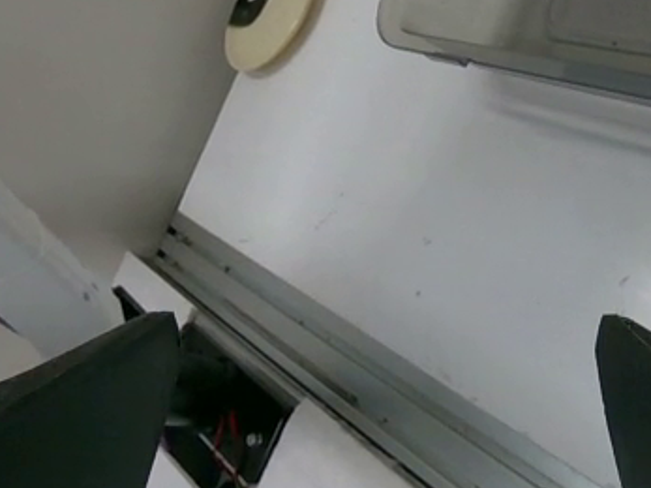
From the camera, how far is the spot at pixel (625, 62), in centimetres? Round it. About 45cm
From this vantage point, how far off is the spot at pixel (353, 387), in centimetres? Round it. About 55cm
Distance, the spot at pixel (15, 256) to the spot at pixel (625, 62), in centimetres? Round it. About 40cm
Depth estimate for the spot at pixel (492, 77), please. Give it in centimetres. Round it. About 53cm
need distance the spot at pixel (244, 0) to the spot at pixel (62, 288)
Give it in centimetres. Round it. About 47cm
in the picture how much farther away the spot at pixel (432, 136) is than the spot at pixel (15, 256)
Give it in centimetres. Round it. About 9cm
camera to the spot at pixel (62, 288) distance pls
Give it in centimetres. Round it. About 51cm
